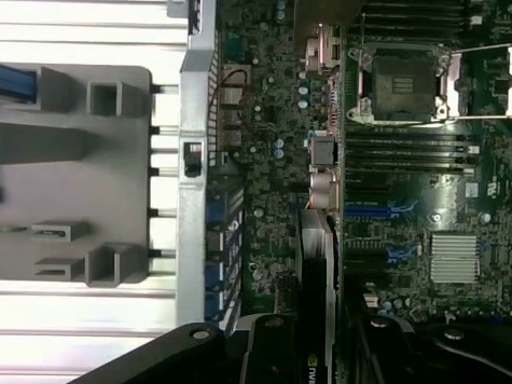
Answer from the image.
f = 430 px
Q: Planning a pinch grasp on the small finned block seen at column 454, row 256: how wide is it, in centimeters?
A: 4.3 cm.
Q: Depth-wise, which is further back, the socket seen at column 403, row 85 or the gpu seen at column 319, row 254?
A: The socket.
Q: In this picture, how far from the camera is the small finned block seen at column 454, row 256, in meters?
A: 0.392 m.
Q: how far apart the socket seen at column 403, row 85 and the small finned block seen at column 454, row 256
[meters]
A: 0.164 m.
